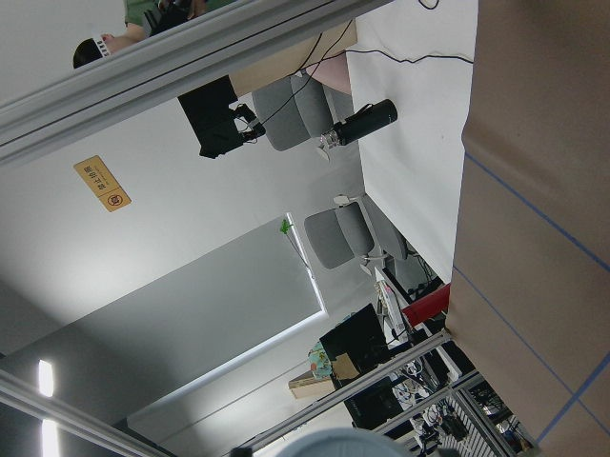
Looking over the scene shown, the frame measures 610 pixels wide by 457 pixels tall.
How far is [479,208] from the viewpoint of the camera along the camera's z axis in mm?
911

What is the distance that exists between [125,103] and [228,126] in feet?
2.769

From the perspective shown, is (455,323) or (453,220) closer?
(453,220)

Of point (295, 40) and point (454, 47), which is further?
point (454, 47)

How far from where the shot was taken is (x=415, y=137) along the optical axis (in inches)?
49.52

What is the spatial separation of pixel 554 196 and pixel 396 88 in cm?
63.9

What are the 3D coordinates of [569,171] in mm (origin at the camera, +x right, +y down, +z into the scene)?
(382, -80, 639)

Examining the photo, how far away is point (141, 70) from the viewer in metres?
0.466

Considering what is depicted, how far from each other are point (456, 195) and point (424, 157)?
0.145 m

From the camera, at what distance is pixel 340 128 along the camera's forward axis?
4.113ft

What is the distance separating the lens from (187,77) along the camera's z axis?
1.608 feet

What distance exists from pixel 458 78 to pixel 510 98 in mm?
296

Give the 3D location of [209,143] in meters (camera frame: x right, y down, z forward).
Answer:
(-0.289, -0.250, 1.314)

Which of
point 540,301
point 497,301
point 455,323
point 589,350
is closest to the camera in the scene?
point 589,350

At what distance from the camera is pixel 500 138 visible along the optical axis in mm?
745

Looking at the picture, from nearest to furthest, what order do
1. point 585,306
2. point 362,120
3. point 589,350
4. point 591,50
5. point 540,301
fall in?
point 591,50
point 585,306
point 589,350
point 540,301
point 362,120

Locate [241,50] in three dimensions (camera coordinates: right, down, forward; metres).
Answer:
(-0.073, -0.199, 0.498)

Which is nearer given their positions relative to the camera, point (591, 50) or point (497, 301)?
point (591, 50)

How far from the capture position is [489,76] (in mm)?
696

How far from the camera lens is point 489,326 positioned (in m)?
1.141

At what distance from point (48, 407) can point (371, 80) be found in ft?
3.795

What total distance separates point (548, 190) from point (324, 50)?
0.797 metres

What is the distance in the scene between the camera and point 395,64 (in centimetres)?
116.3
